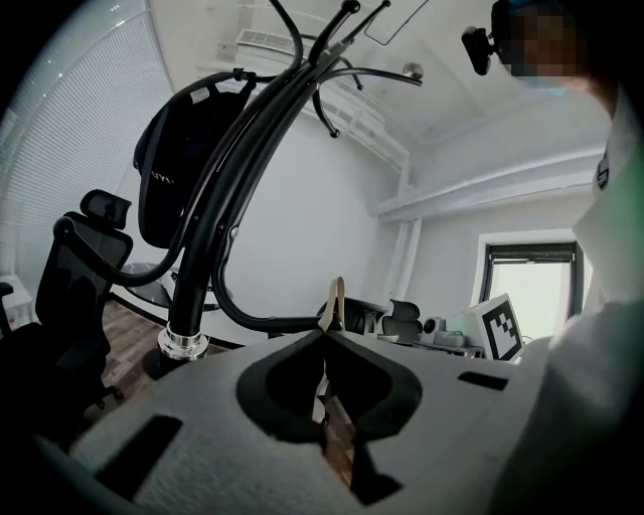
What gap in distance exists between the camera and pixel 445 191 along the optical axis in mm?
1007

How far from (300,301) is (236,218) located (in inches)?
60.75

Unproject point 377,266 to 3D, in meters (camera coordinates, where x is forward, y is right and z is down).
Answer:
(1.914, 0.728, 0.132)

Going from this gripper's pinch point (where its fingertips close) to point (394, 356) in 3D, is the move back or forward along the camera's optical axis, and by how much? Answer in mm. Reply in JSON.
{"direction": "back", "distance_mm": 48}

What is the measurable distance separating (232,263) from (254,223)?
1.445 feet

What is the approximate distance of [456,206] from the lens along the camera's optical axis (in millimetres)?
1053

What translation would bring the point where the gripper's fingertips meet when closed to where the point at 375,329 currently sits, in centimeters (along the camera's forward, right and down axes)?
(43.1, 20.1, 23.4)

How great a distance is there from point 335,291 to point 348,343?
4.2 cm

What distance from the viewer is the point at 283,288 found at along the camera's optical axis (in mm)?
1514

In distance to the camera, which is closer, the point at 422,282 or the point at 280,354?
the point at 280,354

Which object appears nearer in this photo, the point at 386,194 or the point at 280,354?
the point at 280,354

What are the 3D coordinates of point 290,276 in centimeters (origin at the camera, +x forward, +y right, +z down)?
(153.8, -32.8, 20.9)

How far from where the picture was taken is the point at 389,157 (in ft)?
5.487

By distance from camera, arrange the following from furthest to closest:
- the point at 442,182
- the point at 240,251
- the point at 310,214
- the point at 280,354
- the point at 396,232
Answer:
the point at 396,232 → the point at 310,214 → the point at 240,251 → the point at 442,182 → the point at 280,354

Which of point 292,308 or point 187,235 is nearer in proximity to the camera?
point 187,235

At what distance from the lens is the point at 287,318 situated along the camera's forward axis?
0.400ft

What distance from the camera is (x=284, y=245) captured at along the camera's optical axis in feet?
5.001

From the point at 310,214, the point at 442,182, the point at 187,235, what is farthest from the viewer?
the point at 310,214

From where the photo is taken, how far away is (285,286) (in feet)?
4.987

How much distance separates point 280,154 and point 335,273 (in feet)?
4.980

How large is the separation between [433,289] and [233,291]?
1.948m

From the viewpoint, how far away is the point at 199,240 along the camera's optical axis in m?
0.111

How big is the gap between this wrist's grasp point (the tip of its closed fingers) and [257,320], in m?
0.064

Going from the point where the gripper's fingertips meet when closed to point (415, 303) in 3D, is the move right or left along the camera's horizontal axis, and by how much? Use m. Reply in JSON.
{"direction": "right", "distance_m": 0.940}

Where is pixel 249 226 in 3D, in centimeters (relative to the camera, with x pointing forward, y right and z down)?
(141.3, -72.6, -29.0)

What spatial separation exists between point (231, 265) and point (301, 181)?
1153mm

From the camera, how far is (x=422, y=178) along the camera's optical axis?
5.176ft
